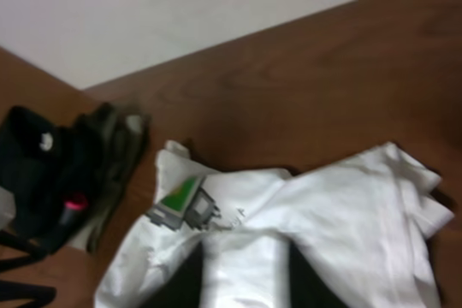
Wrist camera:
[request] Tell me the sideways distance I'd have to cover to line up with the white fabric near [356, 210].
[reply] For the white fabric near [356, 210]: 103 millimetres right.
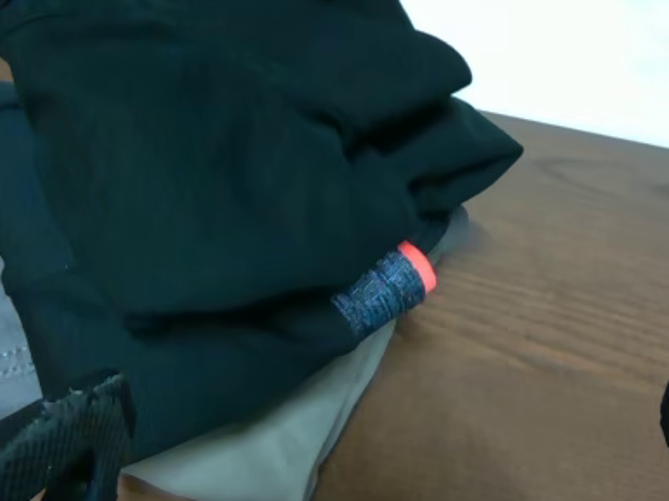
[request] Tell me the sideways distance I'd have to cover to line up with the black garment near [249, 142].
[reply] For the black garment near [249, 142]: 50 millimetres left.
